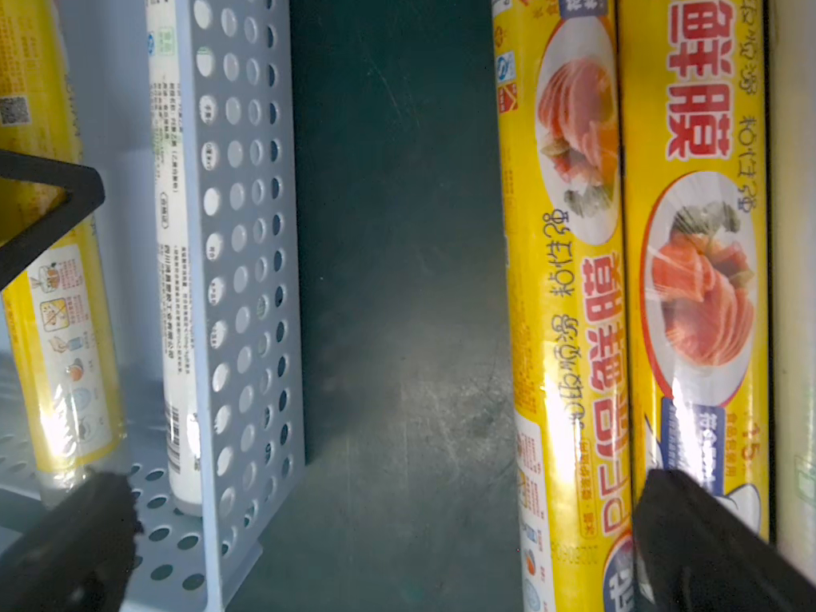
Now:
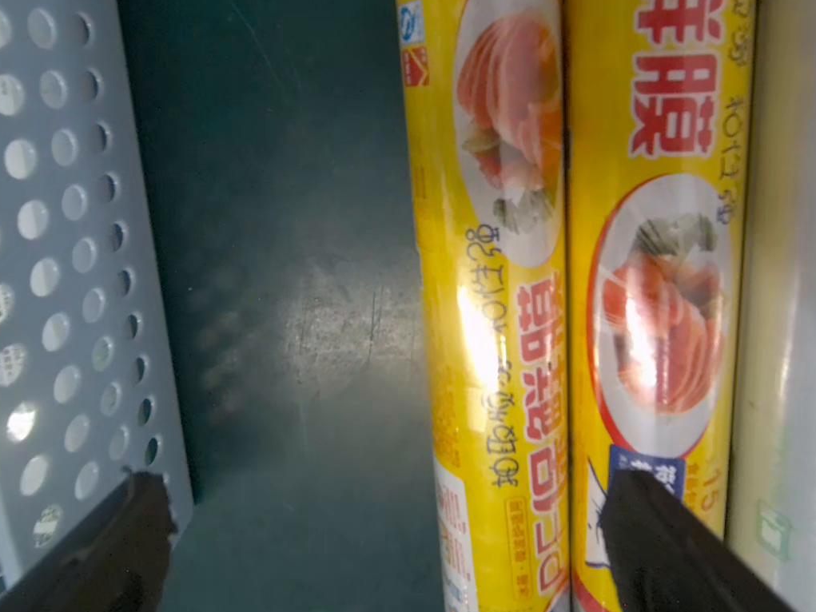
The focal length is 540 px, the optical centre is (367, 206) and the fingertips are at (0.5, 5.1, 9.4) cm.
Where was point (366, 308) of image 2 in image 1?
[461, 296]
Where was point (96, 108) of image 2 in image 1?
[274, 129]
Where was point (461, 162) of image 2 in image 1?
[540, 163]
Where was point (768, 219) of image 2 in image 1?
[785, 212]
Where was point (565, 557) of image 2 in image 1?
[627, 505]
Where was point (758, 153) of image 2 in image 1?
[775, 162]
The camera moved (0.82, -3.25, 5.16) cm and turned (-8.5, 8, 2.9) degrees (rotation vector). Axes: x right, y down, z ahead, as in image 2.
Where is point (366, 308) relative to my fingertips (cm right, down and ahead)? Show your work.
Match in image 1: (461, 296)
Lens distortion: small
Corrected for the turn = (461, 296) rotated by (8.5, -8, -2.9) degrees = (386, 211)
Shift in y = 211 − 308 = -97 px
Pixels from centre = 211 − 206 = 5 px
Depth = (focal length × move down − pixels from centre × move ahead) / shift = (540 × (-3.25) − 5 × 5.16) / (-97) = (-1755 − 25.8) / (-97) = -1780.8 / (-97) = 18.4 cm
Right of the camera ≈ -0.1 cm
Down from the camera ≈ 3.3 cm
Offset = (right, down, depth) − fingertips = (-0.1, 3.3, 18.4) − (0.5, 5.1, 9.4) = (-0.6, -1.8, 9.0) cm
If I closed now, would that point be between the fingertips? no
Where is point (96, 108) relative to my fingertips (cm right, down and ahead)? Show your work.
Match in image 1: (274, 129)
Lens distortion: small
Corrected for the turn = (274, 129) rotated by (8.5, -8, -2.9) degrees = (183, 48)
Shift in x = 183 − 96 = 87 px
Pixels from centre = 183 − 367 = -184 px
Depth = (focal length × move right − pixels from centre × move ahead) / shift = (540 × 0.82 − (-184) × 5.16) / 87 = (442.8 − (-949.44)) / 87 = 1392.24 / 87 = 16.0 cm
Right of the camera ≈ -8.1 cm
Down from the camera ≈ -2.7 cm
Offset = (right, down, depth) − fingertips = (-8.1, -2.7, 16.0) − (0.5, 5.1, 9.4) = (-8.6, -7.8, 6.6) cm
If I closed now, would that point be between the fingertips? no
